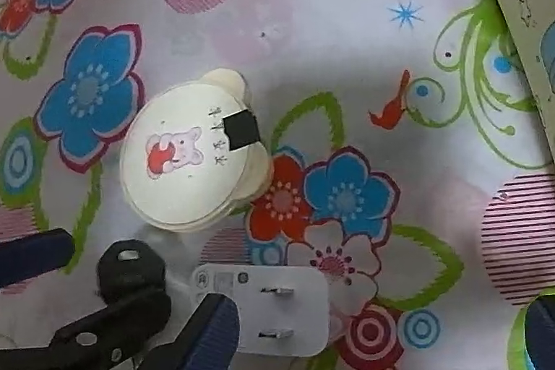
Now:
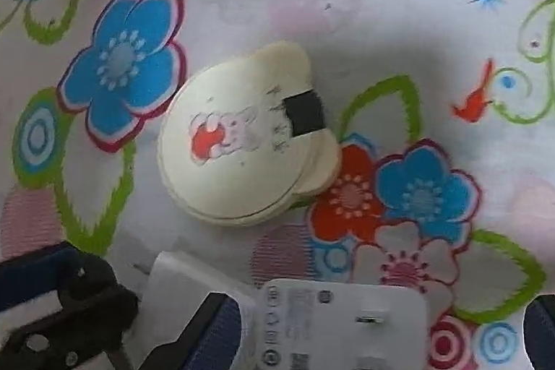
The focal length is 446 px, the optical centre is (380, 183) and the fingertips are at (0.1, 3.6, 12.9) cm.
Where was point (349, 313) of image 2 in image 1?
[262, 291]
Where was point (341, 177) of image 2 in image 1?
[274, 184]
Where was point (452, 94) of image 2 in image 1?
[371, 105]
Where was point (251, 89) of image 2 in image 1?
[197, 111]
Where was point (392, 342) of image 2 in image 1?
[298, 316]
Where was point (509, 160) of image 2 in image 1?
[425, 161]
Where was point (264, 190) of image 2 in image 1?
[207, 198]
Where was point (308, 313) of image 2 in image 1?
[230, 292]
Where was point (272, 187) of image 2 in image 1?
[214, 195]
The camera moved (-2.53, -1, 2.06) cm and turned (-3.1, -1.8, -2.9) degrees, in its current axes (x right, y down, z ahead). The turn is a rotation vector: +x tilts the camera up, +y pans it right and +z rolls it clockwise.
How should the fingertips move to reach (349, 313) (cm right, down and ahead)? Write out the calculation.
Same point in image 1: (262, 291)
Lens distortion: small
With the camera's turn undone = (262, 291) rotated by (3.1, 1.8, 2.9) degrees = (273, 259)
Parallax in x = 273 - 349 = -76 px
Pixels from centre = 273 - 380 = -107 px
Depth = (focal length * move right - pixels from centre * move ahead) / parallax = (446 * (-2.53) - (-107) * 2.06) / (-76) = (-1128.38 - (-220.42)) / (-76) = -907.96 / (-76) = 11.9 cm
Right of the camera = (x - centre x) * depth / focal length = (349 - 380) * 11.9 / 446 = -0.8 cm
Down from the camera = (y - centre y) * depth / focal length = (313 - 183) * 11.9 / 446 = 3.5 cm
From the fingertips = (right, down, depth) - fingertips = (-0.8, 3.5, 11.9) - (0.1, 3.6, 12.9) = (-0.9, -0.1, -1.0) cm
Would closing now pinch that exact spot? yes
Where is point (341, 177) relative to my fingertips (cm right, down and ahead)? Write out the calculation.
Same point in image 1: (274, 184)
Lens distortion: small
With the camera's turn undone = (274, 184) rotated by (3.1, 1.8, 2.9) degrees = (289, 155)
Parallax in x = 289 - 341 = -52 px
Pixels from centre = 289 - 380 = -91 px
Depth = (focal length * move right - pixels from centre * move ahead) / parallax = (446 * (-2.53) - (-91) * 2.06) / (-52) = (-1128.38 - (-187.46)) / (-52) = -940.92 / (-52) = 18.1 cm
Right of the camera = (x - centre x) * depth / focal length = (341 - 380) * 18.1 / 446 = -1.6 cm
Down from the camera = (y - centre y) * depth / focal length = (177 - 183) * 18.1 / 446 = -0.2 cm
From the fingertips = (right, down, depth) - fingertips = (-1.6, -0.2, 18.1) - (0.1, 3.6, 12.9) = (-1.7, -3.8, 5.2) cm
Would closing now pinch that exact spot? no
